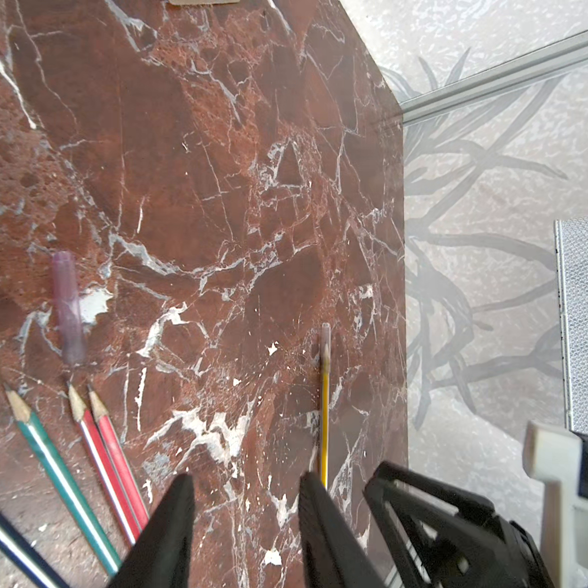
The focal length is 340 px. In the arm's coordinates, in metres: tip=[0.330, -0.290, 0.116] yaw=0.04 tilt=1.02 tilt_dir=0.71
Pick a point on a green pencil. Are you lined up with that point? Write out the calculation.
Green pencil: at (26, 419)
Going straight down, the gripper lands at: (81, 429)
Offset right in the picture ≈ -0.023 m
Offset up in the picture ≈ 0.009 m
Picture right, in the arm's axes = (cos(yaw), sin(yaw)) = (cos(0.04), sin(0.04)) = (0.999, 0.040)
Picture up, in the arm's axes = (-sin(yaw), cos(yaw)) = (-0.040, 0.999)
Move = offset right × picture right + offset up × picture up = -0.023 × (0.999, 0.040) + 0.009 × (-0.040, 0.999) = (-0.023, 0.008) m
Target = tip + move = (0.330, -0.290) + (-0.023, 0.008) = (0.307, -0.282) m
Distance to move = √((-0.023)² + 0.008²) = 0.024 m
Lined up (within 0.02 m)? 0.024 ≥ 0.02, so no
